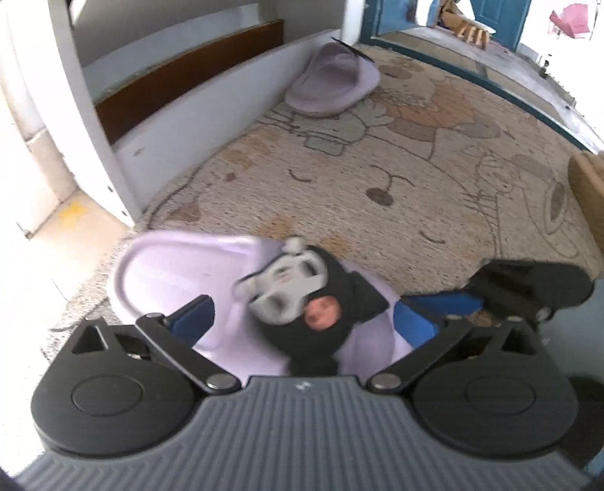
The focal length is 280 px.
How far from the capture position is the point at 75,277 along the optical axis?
19.4cm

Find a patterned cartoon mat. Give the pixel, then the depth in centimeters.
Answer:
(415, 170), 29.7 centimeters

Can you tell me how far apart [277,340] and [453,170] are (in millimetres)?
299

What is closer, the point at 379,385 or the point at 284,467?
the point at 284,467

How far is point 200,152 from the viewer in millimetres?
263

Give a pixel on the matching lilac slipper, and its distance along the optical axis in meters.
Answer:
(332, 87), 0.353 meters

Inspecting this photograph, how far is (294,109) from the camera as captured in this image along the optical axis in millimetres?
336

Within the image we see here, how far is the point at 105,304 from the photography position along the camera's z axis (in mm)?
181

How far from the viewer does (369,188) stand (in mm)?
273

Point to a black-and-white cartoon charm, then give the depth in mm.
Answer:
[298,298], 125 mm

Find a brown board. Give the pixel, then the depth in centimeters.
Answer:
[189, 76], 33.0 centimeters

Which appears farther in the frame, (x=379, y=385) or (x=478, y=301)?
(x=478, y=301)

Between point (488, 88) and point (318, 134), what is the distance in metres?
0.555

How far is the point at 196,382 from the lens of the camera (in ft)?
0.198

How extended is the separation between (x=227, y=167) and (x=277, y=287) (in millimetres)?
188

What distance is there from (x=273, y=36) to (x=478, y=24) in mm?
1624

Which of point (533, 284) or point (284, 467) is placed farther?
point (533, 284)

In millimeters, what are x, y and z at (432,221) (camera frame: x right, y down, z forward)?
(125, -14, 253)

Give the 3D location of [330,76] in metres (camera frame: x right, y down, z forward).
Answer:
(0.041, -0.235, 0.370)

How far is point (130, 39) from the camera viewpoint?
0.628ft

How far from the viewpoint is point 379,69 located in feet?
1.595
